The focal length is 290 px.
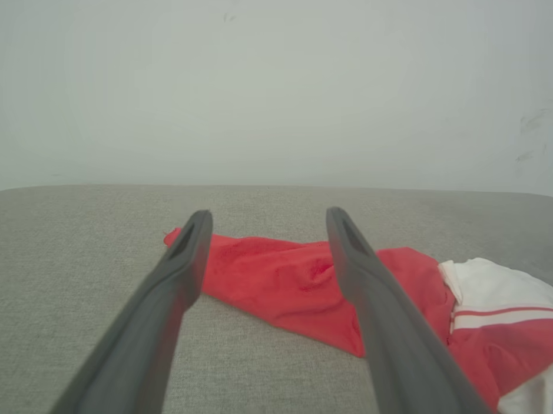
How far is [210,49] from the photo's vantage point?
20.71 inches

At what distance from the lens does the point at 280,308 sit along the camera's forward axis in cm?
23.8

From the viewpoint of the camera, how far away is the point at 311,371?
21.6 cm

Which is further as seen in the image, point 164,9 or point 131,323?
point 164,9

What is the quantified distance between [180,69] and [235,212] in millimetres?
331

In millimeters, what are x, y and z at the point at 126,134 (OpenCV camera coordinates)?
(-311, -149, 592)

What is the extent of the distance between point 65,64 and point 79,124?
4.44 inches

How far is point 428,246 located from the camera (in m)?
0.351

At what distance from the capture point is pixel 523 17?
1.785ft

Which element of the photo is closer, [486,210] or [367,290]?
[367,290]

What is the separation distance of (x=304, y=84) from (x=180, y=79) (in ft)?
0.798

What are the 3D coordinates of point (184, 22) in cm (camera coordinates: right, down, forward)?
(-16.5, -33.2, 50.0)

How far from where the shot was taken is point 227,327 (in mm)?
242

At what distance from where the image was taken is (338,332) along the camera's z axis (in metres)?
0.233

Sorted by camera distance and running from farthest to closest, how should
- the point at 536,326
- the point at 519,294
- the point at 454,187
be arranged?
1. the point at 454,187
2. the point at 519,294
3. the point at 536,326

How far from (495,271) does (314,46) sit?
485 mm

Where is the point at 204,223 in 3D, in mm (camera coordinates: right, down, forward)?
(-24, 5, 96)

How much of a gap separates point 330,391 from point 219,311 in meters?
0.108

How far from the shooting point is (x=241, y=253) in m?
0.276

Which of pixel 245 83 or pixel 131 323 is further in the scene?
pixel 245 83

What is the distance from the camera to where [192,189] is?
1.520 ft

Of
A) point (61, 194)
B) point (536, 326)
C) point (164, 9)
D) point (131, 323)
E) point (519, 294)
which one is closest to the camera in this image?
point (131, 323)

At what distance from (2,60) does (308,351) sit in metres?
0.707
